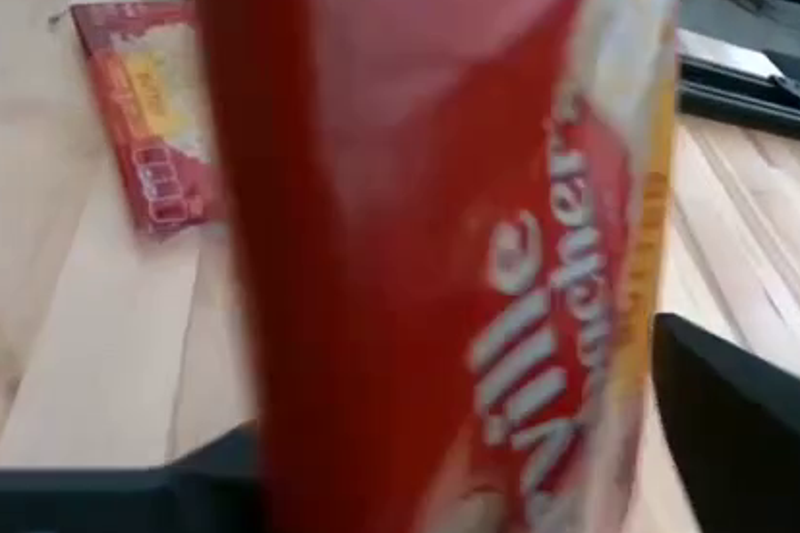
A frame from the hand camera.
> Does reaching the bag near column 449, row 226 mean moving the hand left or right?
(1) right (2) left
2
> In the gripper's frame, what's the up/down move from the current aim to the bag near column 449, row 226?
(1) down: 3.5cm (2) up: 3.5cm
2
